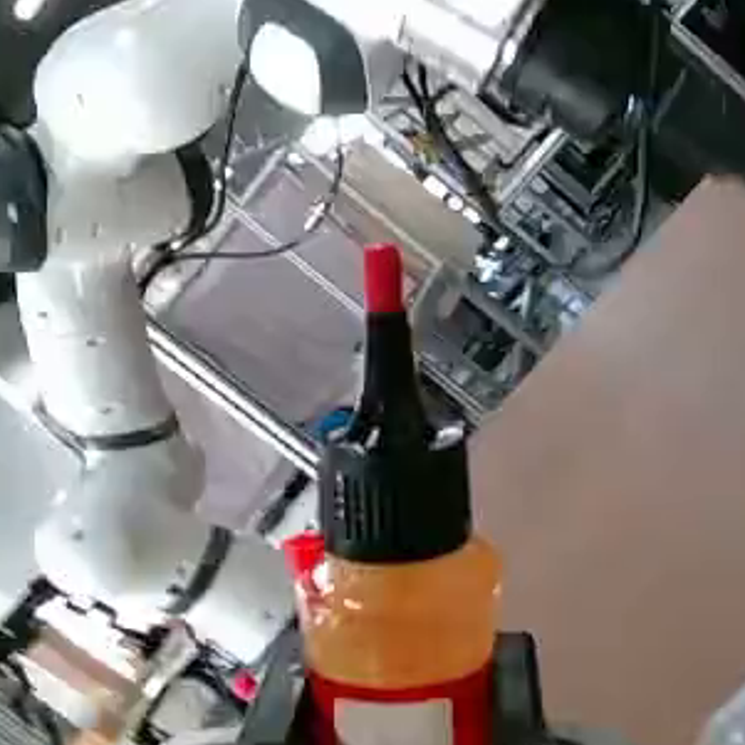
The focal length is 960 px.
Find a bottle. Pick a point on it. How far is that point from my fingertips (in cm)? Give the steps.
Where the fingertips would meet: at (413, 671), depth ≈ 15.6 cm
Bottle: at (404, 585), depth ≈ 12.5 cm
Forward = object depth - fingertip depth = 12.5 - 15.6 = -3.1 cm
Right of the fingertips ≈ 0.0 cm
Down from the fingertips ≈ -2.2 cm
Straight-line distance = √(forward² + right² + down²) = √((-3.1)² + 0.0² + (-2.2)²) = 3.8 cm
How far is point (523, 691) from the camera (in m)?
0.128
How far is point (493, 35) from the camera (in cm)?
44.2
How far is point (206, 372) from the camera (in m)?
1.587
